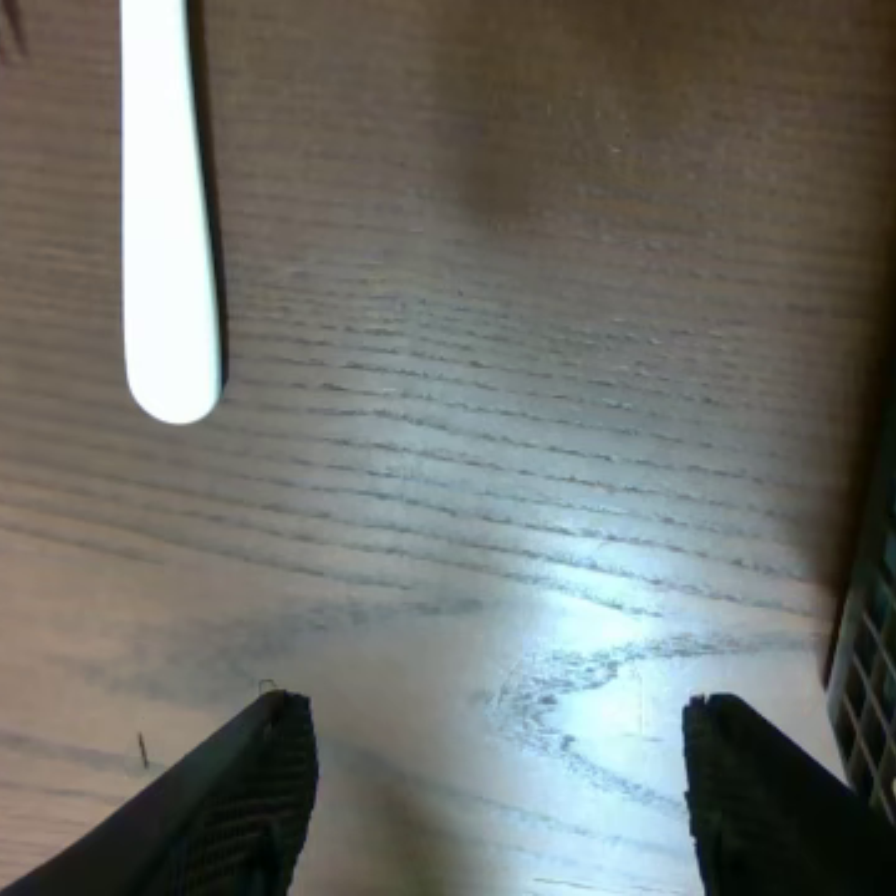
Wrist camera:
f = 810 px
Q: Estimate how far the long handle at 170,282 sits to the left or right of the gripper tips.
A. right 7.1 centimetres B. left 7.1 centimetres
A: B
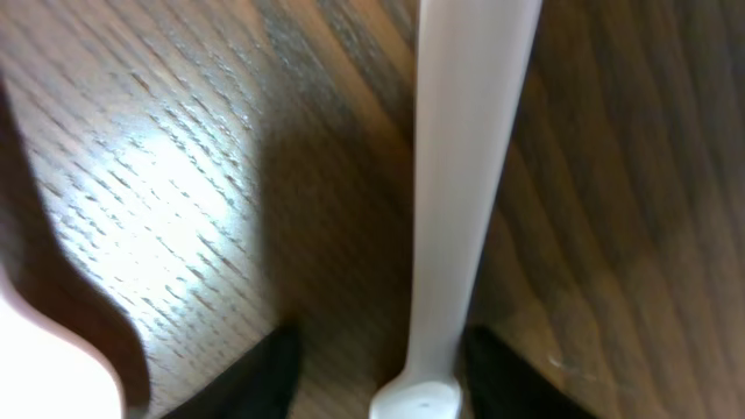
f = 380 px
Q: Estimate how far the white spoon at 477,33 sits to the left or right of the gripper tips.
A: Right 2.0 centimetres
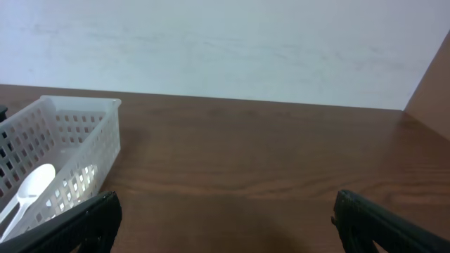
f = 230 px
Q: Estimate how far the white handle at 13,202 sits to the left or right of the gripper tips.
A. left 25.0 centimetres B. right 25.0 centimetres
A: A
